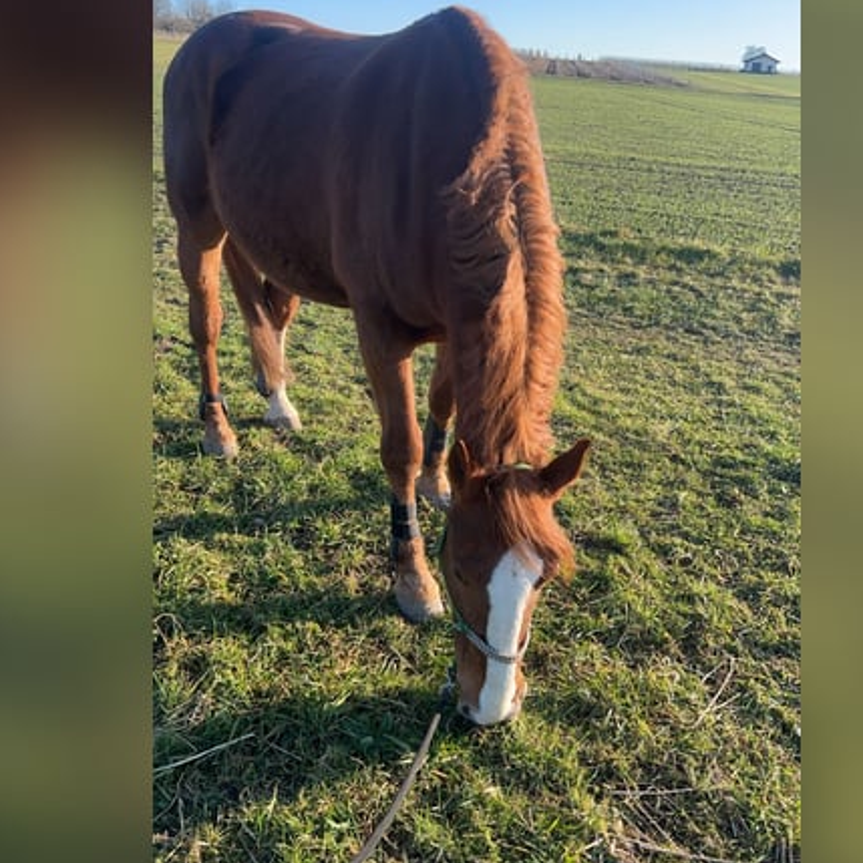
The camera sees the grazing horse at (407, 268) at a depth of 228 cm.
